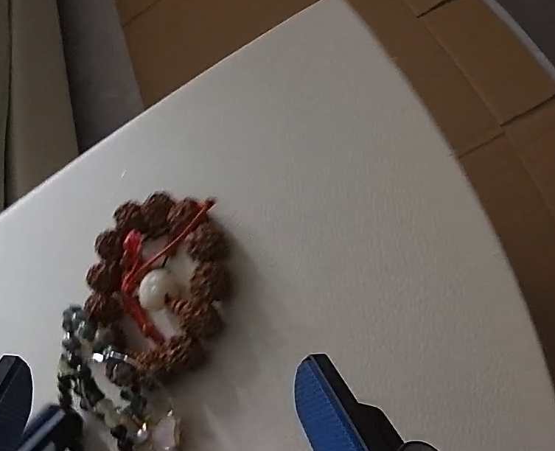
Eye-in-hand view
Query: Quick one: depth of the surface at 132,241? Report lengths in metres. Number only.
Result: 0.217
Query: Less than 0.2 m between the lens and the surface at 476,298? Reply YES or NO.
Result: YES
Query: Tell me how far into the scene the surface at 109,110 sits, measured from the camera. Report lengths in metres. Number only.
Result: 0.917
